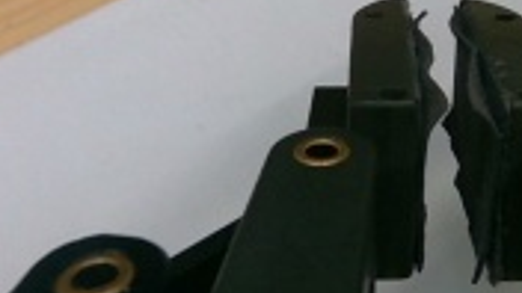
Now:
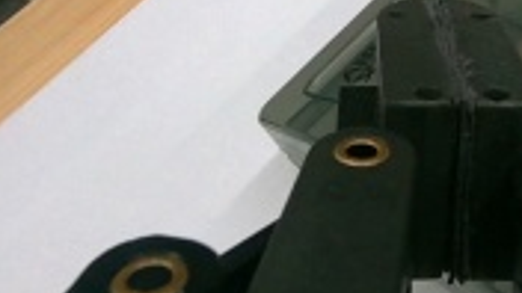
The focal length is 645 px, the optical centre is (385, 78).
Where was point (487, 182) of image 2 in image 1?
on the gripper
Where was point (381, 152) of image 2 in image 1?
on the gripper
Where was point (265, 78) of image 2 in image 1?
out of view
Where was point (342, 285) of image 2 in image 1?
on the gripper
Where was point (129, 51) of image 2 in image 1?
out of view
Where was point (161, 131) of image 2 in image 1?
hidden
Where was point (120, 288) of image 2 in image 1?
on the gripper
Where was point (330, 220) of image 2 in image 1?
on the gripper
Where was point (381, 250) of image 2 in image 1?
on the gripper
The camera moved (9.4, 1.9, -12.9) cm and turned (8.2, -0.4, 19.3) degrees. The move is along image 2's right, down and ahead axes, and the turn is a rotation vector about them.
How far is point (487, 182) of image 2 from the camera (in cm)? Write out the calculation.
Same point in image 1: it moves with the camera, so can't triangulate
Depth by eye ≈ 8.8 cm
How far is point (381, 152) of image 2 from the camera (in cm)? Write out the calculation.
Same point in image 1: it moves with the camera, so can't triangulate
Depth by eye ≈ 7.8 cm
